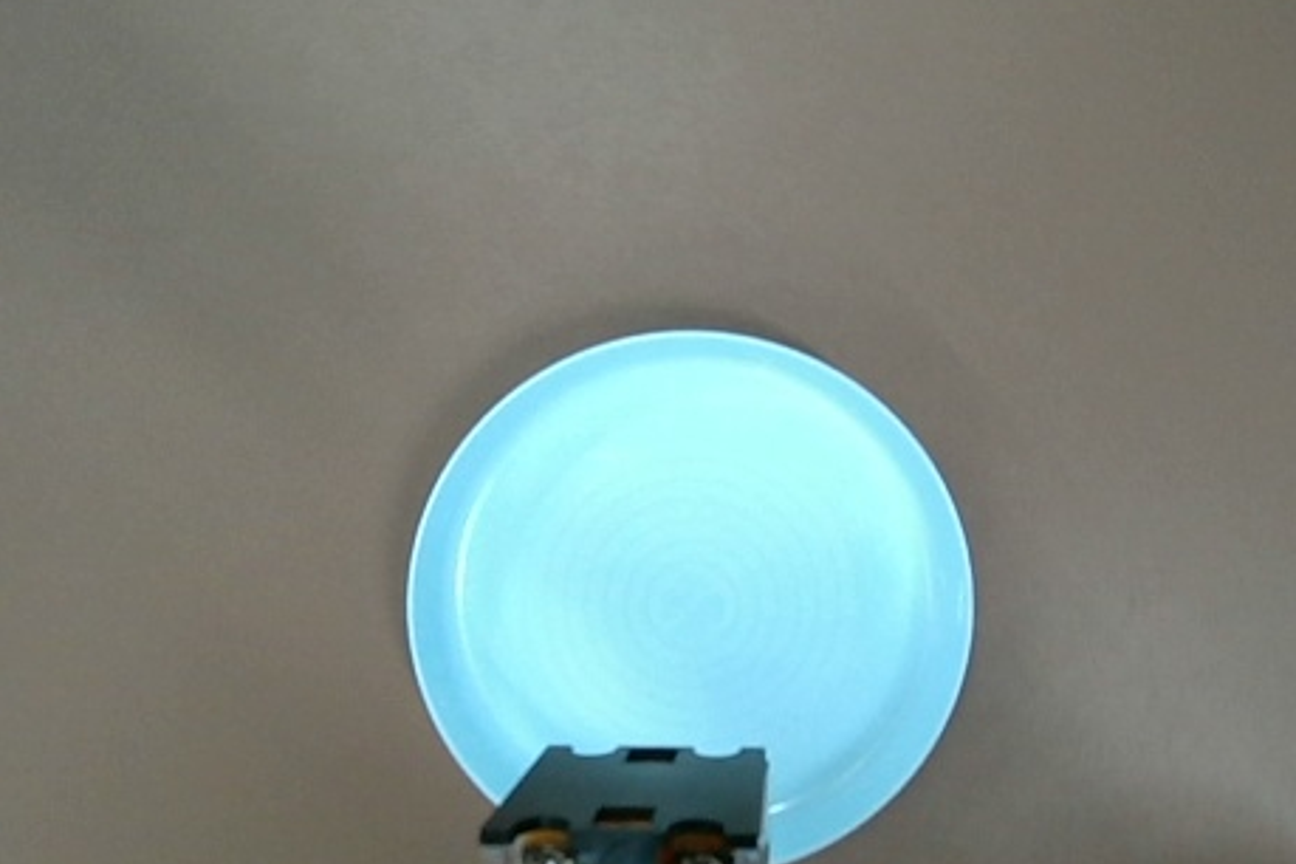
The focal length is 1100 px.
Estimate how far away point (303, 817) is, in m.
0.389
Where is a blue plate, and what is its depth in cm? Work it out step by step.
Pixel: (693, 543)
Edges: (422, 524), (968, 645)
Apparent size = sqrt((968 - 422)**2 + (645 - 524)**2) = 559 px
Actual size ~ 18.4 cm
Depth = focal length * actual size / apparent size = 1100 * 18.4 / 559 = 36.2 cm
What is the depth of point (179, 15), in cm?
33.3
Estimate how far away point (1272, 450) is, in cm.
37.2
